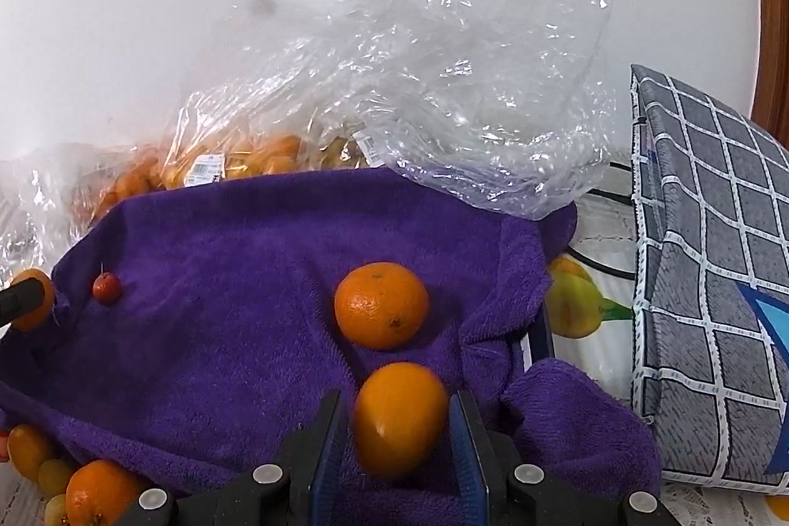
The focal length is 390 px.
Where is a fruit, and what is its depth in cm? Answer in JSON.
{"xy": [398, 414], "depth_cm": 11.3}
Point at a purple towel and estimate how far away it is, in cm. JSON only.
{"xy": [187, 381], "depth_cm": 17.1}
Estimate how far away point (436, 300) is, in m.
0.193
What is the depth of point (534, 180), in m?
0.201
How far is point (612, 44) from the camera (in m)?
0.297
